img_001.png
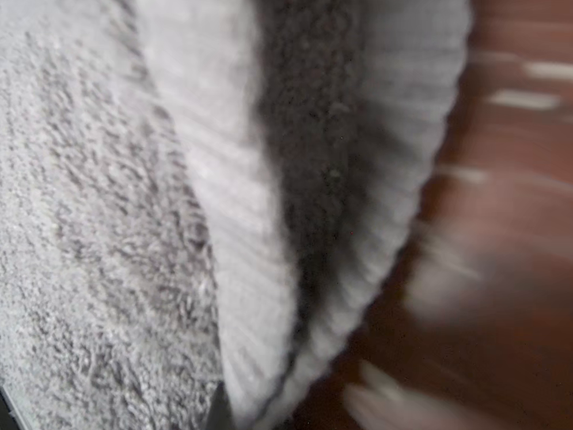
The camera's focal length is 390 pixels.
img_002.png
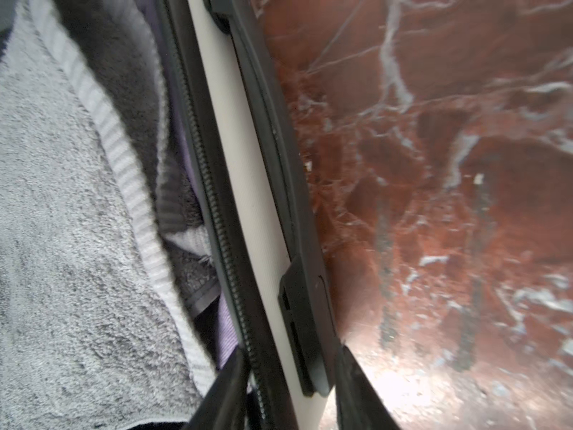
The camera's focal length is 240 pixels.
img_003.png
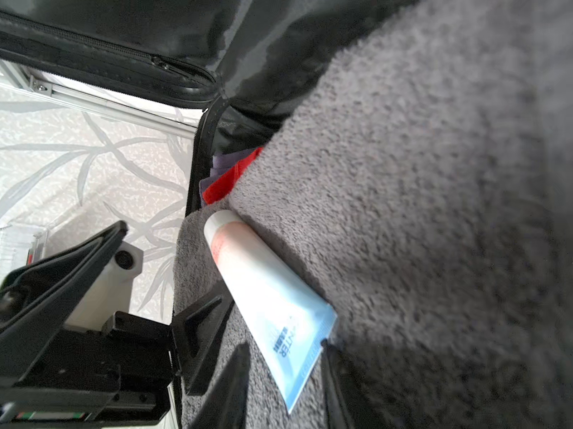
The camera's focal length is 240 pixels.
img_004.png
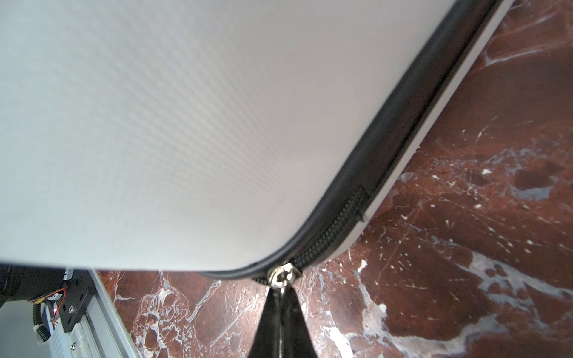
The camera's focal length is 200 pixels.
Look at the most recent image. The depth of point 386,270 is 157 millimeters.
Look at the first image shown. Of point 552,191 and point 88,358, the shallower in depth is point 552,191.
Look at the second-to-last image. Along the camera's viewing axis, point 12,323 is 115 millimeters out.
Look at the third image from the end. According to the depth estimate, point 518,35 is 124 millimeters from the camera.
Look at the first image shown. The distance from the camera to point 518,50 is 65 millimeters.
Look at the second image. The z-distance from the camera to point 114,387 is 116 millimeters.
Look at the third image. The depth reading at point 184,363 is 190 millimeters.
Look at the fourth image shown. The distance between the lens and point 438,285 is 140 millimeters.
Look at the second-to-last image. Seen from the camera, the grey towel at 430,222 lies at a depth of 61 millimeters.
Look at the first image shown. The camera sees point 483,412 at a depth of 80 millimeters.
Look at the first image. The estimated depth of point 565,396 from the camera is 72 millimeters.
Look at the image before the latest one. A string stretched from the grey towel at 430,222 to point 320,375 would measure 70 millimeters.
